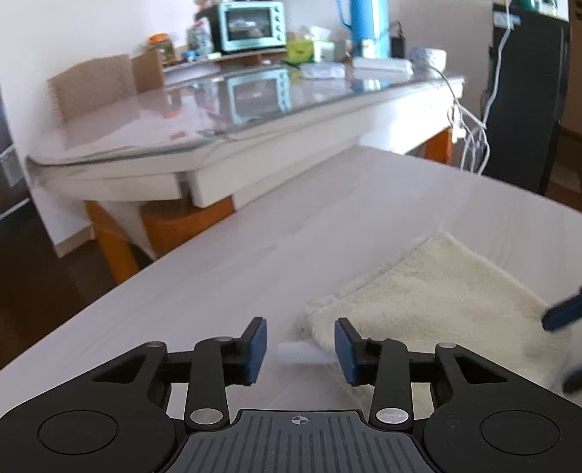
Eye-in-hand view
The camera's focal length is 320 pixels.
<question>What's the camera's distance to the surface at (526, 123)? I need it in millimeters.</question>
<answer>Roughly 807 millimeters from the viewpoint.</answer>
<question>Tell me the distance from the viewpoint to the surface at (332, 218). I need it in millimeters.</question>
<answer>The depth is 314 millimeters.</answer>
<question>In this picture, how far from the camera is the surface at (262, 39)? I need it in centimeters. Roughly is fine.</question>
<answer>Maybe 157 centimeters.</answer>
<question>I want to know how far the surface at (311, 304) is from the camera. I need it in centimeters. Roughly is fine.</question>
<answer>22 centimeters, roughly.</answer>
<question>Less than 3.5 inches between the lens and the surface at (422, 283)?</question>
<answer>No</answer>
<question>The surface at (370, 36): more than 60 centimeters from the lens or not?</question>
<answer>Yes</answer>
